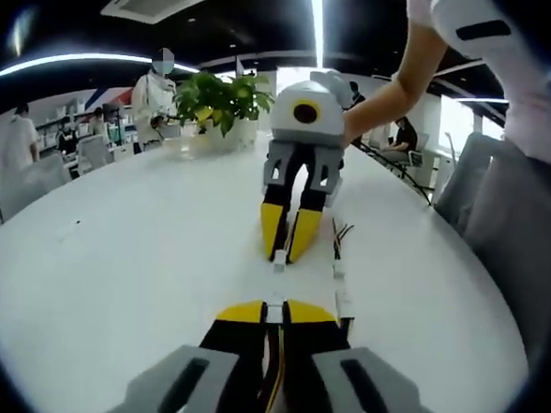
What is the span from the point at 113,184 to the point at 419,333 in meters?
0.62

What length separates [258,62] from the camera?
14.387 feet

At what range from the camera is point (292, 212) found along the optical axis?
0.26m

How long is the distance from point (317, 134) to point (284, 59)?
5.55 metres

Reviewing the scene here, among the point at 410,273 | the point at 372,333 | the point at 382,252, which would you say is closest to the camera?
the point at 372,333

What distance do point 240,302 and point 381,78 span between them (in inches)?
235.57

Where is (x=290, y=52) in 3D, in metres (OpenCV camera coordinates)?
(0.347, -3.849, 3.834)

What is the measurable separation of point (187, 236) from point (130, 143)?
313.6 centimetres

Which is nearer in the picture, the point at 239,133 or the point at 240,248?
the point at 240,248

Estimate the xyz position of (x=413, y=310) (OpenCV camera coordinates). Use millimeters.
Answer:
(103, 77, 105)

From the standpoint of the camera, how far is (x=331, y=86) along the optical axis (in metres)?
0.17

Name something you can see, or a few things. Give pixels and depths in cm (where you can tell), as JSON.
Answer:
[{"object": "grey chair", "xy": [485, 192]}, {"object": "potted plant", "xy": [221, 98], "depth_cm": 56.4}, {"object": "white table", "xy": [120, 286], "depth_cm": 12.0}, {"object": "small white JST connector", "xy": [275, 306], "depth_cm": 11.3}, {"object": "spare cable", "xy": [340, 281]}]

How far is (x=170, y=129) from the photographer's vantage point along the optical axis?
1.13m

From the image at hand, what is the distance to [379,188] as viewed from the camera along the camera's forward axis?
35.6cm

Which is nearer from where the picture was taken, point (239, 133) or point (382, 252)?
point (382, 252)

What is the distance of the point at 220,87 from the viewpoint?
553mm

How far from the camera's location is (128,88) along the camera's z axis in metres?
3.68

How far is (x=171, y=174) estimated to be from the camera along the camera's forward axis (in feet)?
1.43
